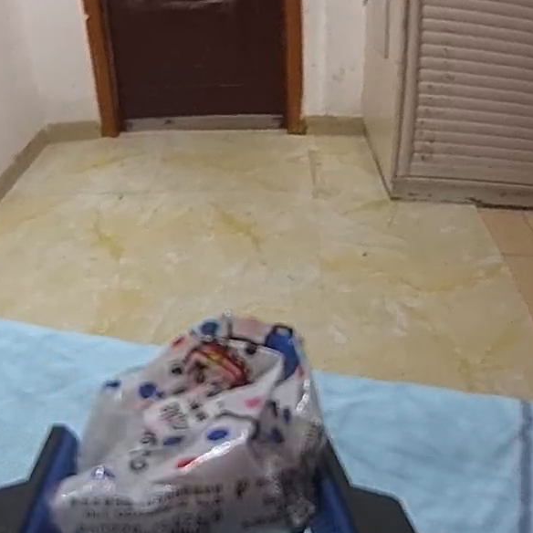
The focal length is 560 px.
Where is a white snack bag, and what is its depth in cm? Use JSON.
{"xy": [201, 447], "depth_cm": 9.6}
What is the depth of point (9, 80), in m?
2.155
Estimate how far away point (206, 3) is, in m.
2.100
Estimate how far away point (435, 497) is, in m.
0.191
